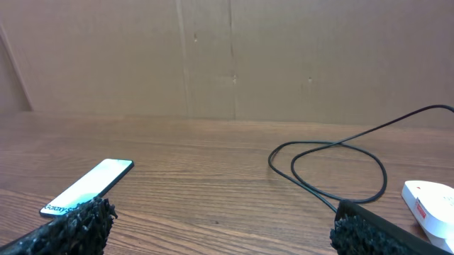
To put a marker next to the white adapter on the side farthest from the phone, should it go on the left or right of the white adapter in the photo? Right
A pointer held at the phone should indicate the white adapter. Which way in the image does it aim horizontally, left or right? Right
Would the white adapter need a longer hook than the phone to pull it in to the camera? No
